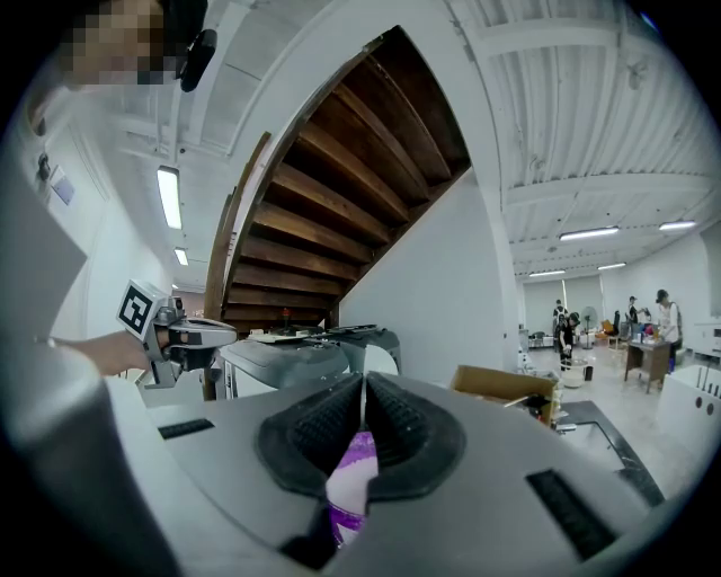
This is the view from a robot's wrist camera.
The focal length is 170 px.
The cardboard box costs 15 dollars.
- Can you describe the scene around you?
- You are in a bright white room with a curved flight of stairs rising overhead and long lights on the ceiling. Your gripper is in front, with something purple and white at its jaws, and another hand-held gripper with a black-and-white marker is on the left. Several people are in the background on the right, near a desk.
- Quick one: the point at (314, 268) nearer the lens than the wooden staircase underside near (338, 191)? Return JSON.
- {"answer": false}
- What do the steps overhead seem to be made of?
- They seem to be made of dark brown wood.
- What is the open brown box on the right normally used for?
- Holding or carrying items
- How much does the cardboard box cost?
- The cardboard box costs 15 dollars.
